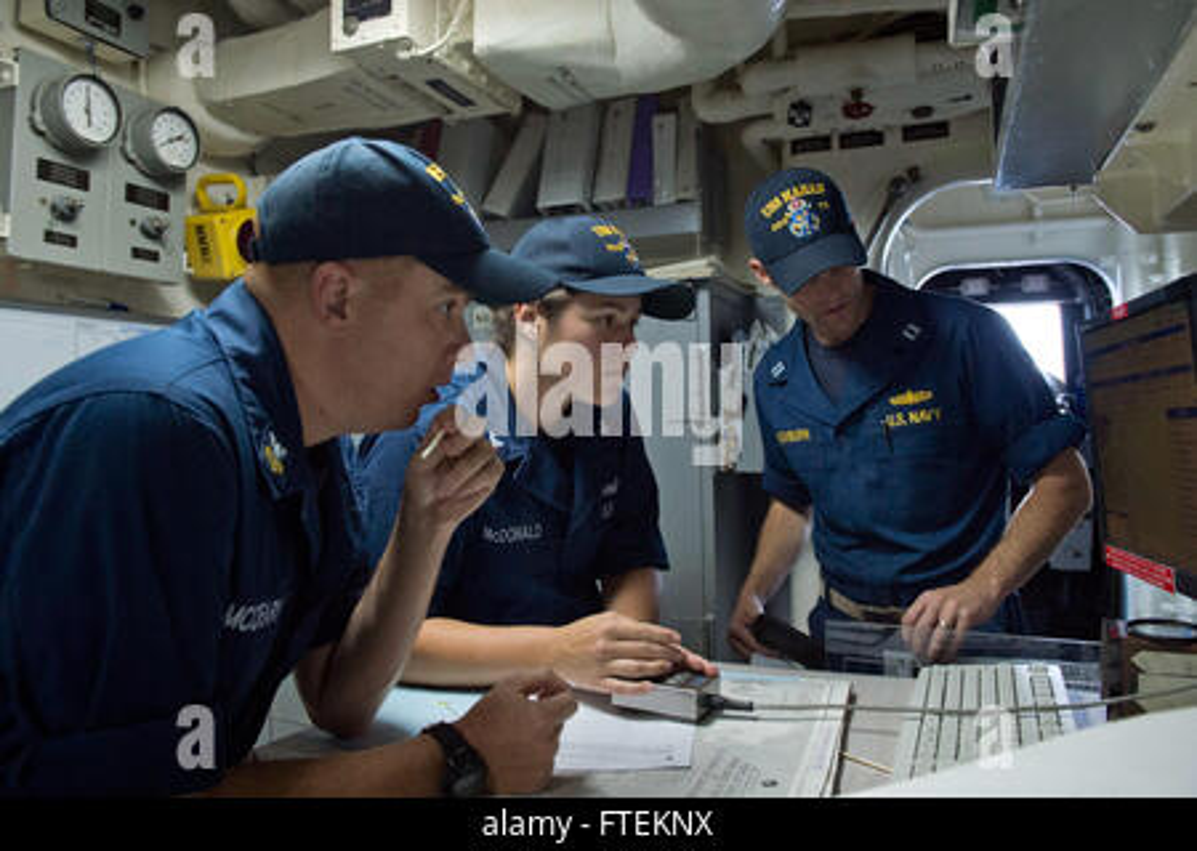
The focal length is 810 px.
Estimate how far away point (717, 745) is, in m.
0.86
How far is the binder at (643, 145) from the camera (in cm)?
286.3
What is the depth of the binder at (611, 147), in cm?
289.8
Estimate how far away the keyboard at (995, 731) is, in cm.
90.6
